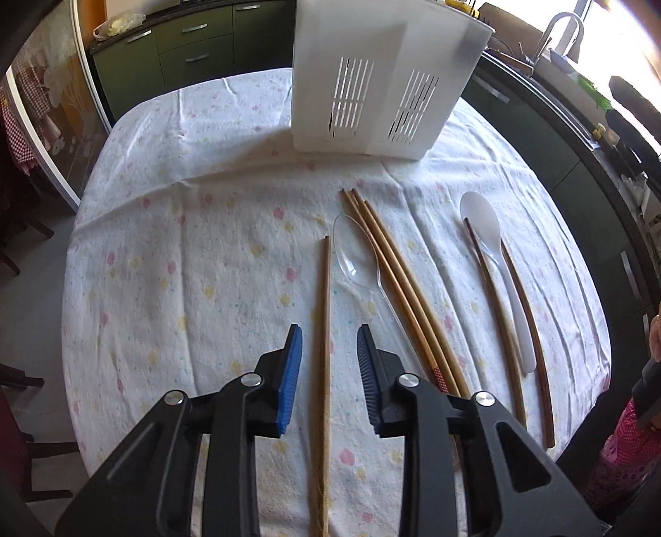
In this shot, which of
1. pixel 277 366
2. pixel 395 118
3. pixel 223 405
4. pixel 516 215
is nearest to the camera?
pixel 223 405

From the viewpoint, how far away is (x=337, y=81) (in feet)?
0.476

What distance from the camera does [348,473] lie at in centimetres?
11.2

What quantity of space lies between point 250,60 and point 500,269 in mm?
1826

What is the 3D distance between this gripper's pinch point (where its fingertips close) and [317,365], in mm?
22

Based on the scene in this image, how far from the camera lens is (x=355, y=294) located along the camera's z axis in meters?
0.160

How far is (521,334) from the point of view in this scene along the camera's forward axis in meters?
0.160

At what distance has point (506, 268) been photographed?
18.0 centimetres

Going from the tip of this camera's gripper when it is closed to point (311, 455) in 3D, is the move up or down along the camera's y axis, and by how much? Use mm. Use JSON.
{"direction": "down", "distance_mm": 69}

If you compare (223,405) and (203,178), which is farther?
(203,178)

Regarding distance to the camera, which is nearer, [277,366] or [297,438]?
[277,366]

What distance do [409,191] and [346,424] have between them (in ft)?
0.591

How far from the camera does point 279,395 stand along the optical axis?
0.070 meters

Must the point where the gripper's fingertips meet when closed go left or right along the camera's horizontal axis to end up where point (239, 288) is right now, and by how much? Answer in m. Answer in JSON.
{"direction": "left", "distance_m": 0.055}

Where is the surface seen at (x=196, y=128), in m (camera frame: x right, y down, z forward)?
(-0.141, -0.153, 0.215)

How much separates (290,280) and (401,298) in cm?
7.2

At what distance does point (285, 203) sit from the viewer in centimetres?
18.3

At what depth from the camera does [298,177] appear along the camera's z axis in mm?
195

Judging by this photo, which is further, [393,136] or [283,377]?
[393,136]

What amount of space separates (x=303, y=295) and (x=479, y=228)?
16.2cm

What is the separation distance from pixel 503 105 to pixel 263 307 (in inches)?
28.98

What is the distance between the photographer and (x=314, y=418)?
12.6 centimetres

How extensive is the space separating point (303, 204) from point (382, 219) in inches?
2.41

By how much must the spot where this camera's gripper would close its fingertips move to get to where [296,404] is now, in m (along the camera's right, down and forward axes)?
(-0.018, 0.040, -0.003)

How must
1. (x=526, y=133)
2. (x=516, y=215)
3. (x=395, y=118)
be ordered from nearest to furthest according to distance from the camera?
1. (x=395, y=118)
2. (x=516, y=215)
3. (x=526, y=133)

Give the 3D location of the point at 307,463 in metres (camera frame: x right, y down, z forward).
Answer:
(-0.012, 0.109, 0.113)

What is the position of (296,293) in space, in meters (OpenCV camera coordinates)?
(-0.020, 0.014, 0.156)
